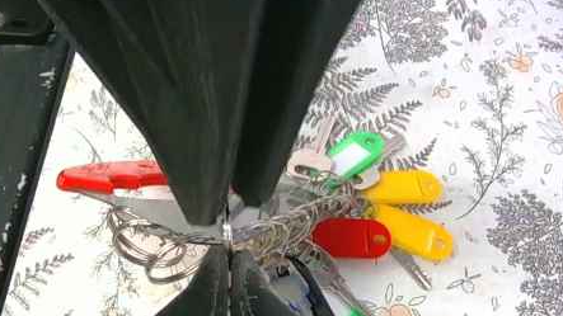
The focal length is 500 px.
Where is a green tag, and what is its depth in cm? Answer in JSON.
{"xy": [357, 152], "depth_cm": 28.7}
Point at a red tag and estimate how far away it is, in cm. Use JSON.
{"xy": [346, 237], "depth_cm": 25.8}
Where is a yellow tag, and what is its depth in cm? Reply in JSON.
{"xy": [416, 235], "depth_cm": 26.3}
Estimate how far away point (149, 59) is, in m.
0.111
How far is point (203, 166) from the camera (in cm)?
11.9
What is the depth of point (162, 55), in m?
0.112
